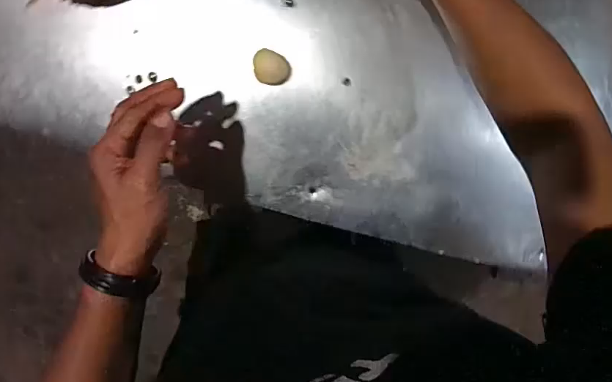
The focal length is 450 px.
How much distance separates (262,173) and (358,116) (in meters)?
0.114

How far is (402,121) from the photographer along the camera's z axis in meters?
0.457

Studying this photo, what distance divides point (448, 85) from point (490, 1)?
5.91 inches

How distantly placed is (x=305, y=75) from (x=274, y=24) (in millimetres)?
61

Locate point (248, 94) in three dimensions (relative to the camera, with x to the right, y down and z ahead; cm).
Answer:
(-5.7, -9.6, 44.0)

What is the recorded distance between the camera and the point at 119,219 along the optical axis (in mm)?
298

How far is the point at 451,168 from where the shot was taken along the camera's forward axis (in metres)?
0.474

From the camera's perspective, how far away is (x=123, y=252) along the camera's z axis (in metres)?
0.300

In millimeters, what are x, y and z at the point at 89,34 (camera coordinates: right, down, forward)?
(-232, -165, 424)

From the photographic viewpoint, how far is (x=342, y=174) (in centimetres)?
46.4

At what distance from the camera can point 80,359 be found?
299mm

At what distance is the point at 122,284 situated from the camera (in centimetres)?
30.8

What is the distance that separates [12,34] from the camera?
41.9 cm

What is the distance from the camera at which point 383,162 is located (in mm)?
464

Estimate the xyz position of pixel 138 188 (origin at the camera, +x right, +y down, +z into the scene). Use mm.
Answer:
(-114, 0, 294)
